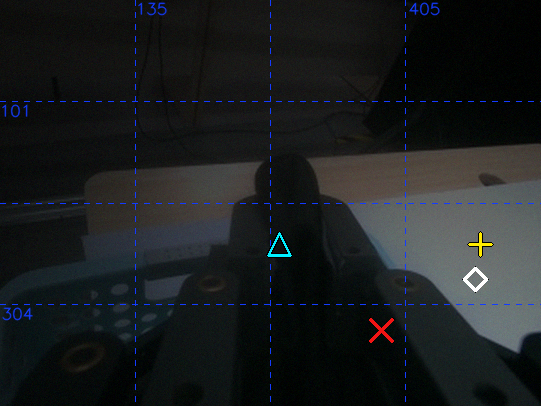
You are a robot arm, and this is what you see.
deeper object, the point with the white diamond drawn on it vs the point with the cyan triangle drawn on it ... The point with the white diamond drawn on it
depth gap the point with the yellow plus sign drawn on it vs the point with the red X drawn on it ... 337 mm
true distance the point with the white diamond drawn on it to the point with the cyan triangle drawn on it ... 343 mm
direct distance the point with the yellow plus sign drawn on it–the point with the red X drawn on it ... 395 mm
